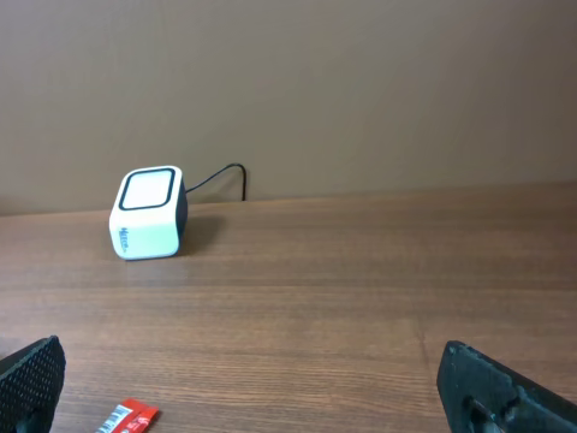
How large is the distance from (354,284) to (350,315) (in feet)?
0.164

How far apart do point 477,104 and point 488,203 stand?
13.6 cm

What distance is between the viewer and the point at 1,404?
0.067 metres

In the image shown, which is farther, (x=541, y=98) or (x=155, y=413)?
(x=541, y=98)

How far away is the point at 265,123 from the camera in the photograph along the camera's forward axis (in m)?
0.580

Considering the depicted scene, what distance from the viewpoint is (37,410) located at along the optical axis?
0.260ft

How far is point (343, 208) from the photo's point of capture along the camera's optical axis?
22.84 inches

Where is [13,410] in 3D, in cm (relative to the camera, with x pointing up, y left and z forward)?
(-3.8, 5.4, 7.2)

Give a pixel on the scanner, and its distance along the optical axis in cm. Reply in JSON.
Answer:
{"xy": [147, 213], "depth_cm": 48.3}

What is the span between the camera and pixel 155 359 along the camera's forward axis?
341mm

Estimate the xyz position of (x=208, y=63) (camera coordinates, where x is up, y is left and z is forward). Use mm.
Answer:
(217, 114, 542)

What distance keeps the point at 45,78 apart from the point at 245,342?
0.515 meters

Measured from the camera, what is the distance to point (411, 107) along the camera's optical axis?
558 millimetres

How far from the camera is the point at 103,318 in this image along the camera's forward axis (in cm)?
39.9

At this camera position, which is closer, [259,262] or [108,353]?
[108,353]

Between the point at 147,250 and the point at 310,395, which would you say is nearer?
the point at 310,395

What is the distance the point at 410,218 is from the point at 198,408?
36.4 centimetres

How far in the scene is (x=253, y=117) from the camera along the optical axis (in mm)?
576
